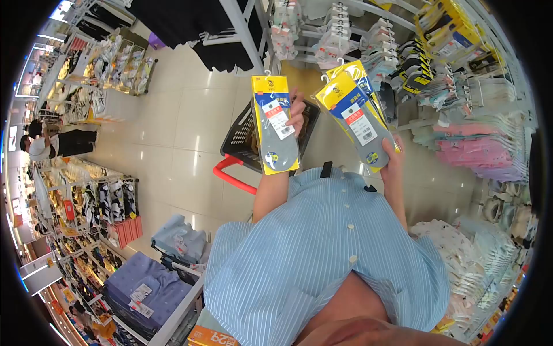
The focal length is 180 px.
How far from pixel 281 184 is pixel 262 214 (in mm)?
89

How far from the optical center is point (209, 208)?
1.696 metres

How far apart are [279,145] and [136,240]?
225.6cm

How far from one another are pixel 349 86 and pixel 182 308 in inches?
31.11

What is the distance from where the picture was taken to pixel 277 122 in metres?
0.402

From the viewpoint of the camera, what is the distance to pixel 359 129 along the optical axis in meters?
0.355

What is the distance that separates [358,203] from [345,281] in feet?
0.706

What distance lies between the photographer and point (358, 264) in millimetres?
187

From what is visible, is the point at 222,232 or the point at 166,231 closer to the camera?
the point at 222,232

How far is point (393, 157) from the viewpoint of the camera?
342mm

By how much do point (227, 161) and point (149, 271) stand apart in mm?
620

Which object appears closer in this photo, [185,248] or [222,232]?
[222,232]

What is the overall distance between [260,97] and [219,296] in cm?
39.4

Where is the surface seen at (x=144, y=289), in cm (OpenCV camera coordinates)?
(-47.6, 43.2, 41.6)

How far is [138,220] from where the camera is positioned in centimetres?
168.8

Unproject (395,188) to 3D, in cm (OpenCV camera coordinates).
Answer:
(29.4, 3.9, 35.3)

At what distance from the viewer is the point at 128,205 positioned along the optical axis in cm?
154.1

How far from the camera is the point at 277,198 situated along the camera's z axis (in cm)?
44.2

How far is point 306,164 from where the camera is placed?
56.49 inches

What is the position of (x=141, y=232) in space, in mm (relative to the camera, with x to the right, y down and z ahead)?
(-1652, 746, 1674)
